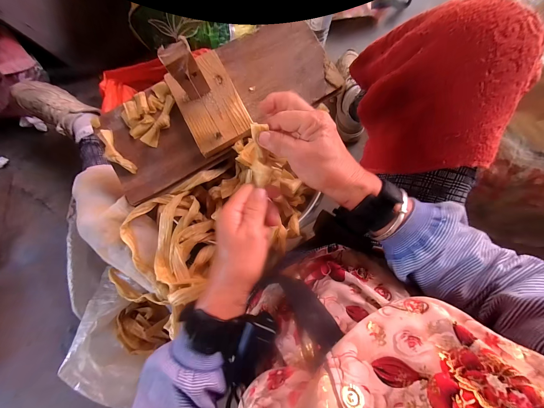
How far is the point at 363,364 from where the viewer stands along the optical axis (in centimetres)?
17.6

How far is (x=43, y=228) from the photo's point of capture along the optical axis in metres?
0.752

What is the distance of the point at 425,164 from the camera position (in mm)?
292

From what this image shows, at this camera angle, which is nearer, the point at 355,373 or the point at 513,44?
the point at 355,373

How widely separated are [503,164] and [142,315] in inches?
35.30

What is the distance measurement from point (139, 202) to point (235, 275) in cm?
23.4

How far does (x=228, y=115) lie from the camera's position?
36.1cm

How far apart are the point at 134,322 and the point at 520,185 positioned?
933 mm

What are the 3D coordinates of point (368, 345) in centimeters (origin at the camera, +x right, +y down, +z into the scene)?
(7.5, 11.0, 18.5)

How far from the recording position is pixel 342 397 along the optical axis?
0.523 feet

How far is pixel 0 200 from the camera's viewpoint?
0.709m

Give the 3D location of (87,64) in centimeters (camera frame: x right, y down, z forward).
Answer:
(-56.8, -42.9, 73.2)

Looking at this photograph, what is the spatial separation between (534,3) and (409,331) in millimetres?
697

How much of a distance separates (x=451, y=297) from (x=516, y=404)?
0.131 meters

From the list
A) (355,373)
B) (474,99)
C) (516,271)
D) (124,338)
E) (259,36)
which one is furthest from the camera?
(124,338)

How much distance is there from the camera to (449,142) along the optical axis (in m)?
0.269

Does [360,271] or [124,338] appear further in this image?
[124,338]

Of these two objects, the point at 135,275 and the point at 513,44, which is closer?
the point at 513,44

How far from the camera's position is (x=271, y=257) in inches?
15.72

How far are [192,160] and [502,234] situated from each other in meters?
0.918

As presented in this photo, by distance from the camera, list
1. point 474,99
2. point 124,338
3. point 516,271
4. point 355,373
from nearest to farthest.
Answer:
point 355,373 < point 516,271 < point 474,99 < point 124,338

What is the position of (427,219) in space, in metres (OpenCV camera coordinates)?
(0.157, 0.016, 0.239)

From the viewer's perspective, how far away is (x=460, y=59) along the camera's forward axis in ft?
0.792
